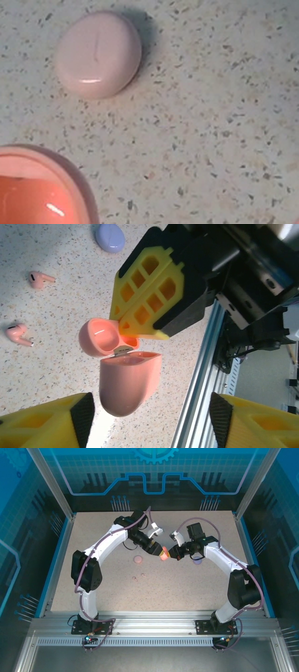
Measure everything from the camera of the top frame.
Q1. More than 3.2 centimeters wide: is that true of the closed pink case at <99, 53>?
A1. Yes.

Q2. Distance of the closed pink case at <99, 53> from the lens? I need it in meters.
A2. 0.274 meters.

